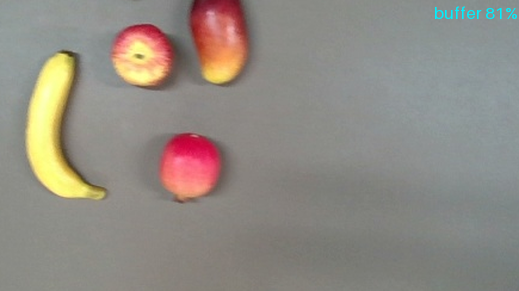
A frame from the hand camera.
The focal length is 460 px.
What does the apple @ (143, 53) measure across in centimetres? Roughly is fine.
7

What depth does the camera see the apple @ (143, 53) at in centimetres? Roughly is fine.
53

